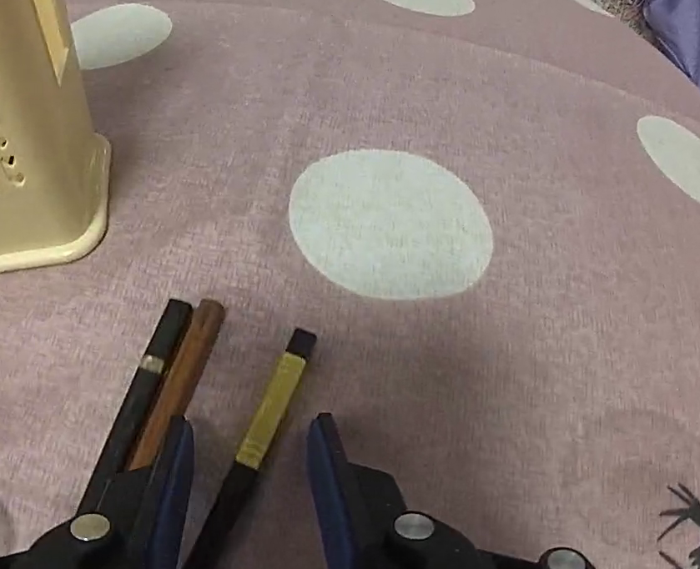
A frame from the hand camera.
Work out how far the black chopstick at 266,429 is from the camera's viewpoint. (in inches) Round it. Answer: 5 inches.
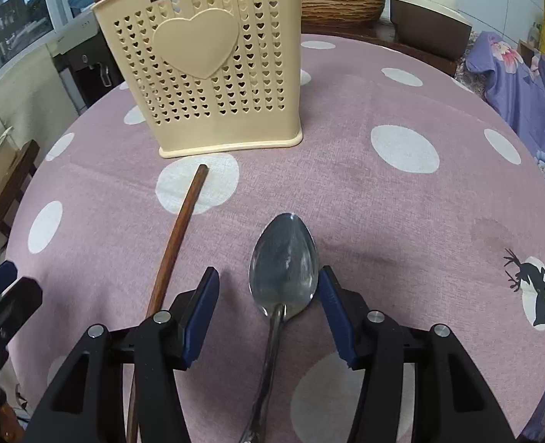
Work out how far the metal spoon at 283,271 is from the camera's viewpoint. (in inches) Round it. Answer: 5 inches.
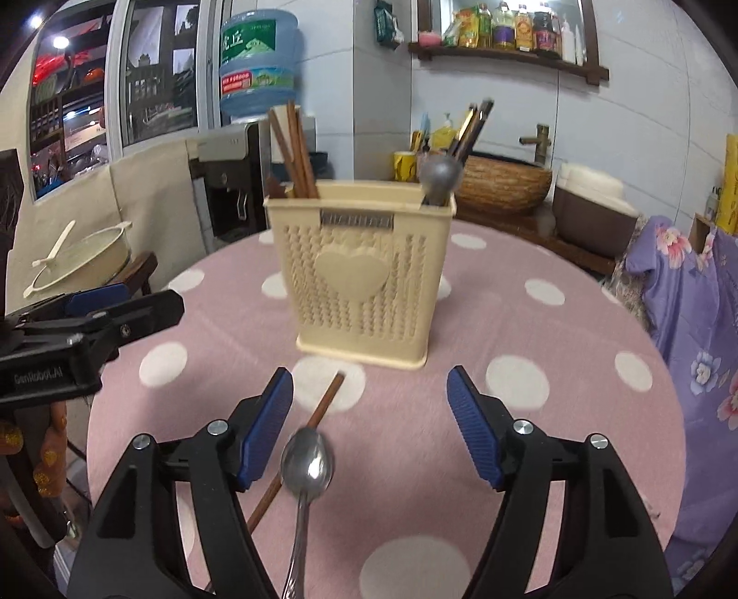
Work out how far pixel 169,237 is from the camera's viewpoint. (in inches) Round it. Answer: 32 inches.
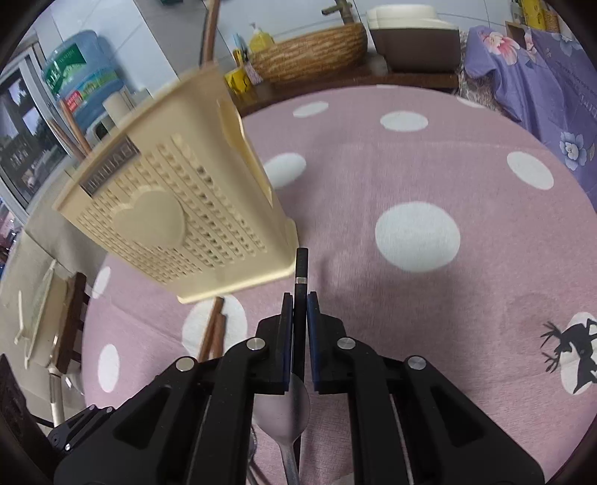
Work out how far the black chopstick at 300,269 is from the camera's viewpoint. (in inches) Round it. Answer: 5 inches.
